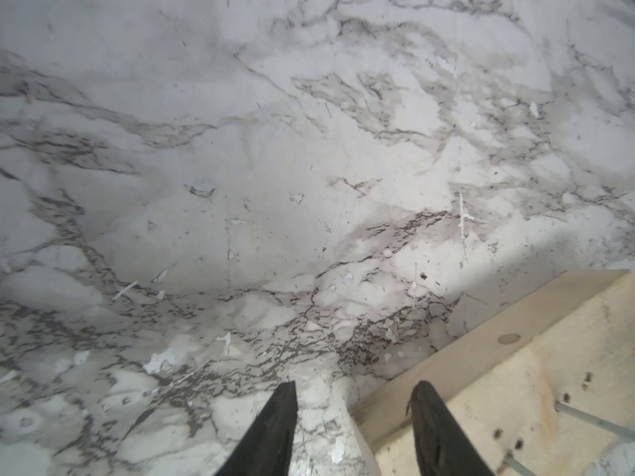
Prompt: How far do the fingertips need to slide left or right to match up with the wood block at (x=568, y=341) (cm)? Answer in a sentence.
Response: The left/right displacement of the wood block at (x=568, y=341) relative to the tool tip is 12.6 centimetres right.

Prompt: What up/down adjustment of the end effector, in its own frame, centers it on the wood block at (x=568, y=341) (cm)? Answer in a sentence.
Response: For the arm to point straight at the wood block at (x=568, y=341), its up/down shift in the gripper's own frame is 2.8 centimetres down.

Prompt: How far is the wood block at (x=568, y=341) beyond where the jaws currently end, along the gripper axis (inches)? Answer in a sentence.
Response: The fingertips would draw even with the wood block at (x=568, y=341) after a forward move of 2.0 inches.

